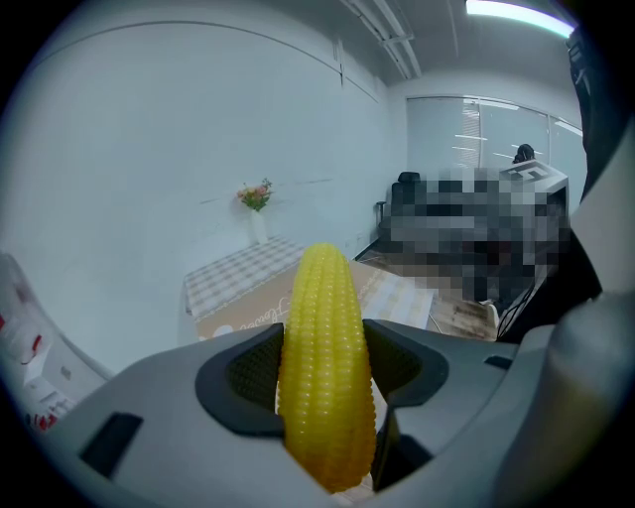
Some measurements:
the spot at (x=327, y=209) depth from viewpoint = 128.1 cm
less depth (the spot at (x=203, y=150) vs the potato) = potato not found
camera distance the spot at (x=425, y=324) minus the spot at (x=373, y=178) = -140.8 cm
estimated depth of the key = can't see any key
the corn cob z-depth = 6.0 cm
